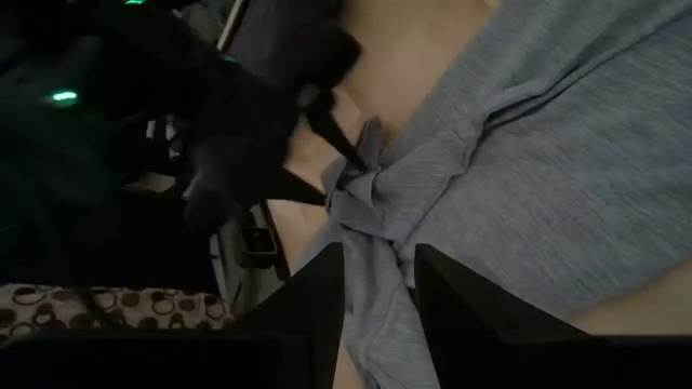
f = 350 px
[request] What's the camera's distance to pixel column 303, row 48? No need to be exact. Reply in plain English.
[reply] Around 406 mm.
[request] Tell me which of pixel column 115, row 138 and pixel column 491, row 40 sits nearer to the lens. Reply in plain English.
[reply] That's pixel column 115, row 138.
[request] distance camera pixel column 366, row 65
No need to be exact. Reply in plain English.
[reply] I'd say 378 mm.
[request] What is the Euclidean distance between pixel column 366, row 65 and pixel column 491, row 40? No need to be exact. Reply in plain English.
[reply] Best guess: 151 mm.
[request] Which sits in front relative to the camera, pixel column 334, row 36 or pixel column 265, row 309? Reply in plain English.
[reply] Pixel column 265, row 309, it seems.
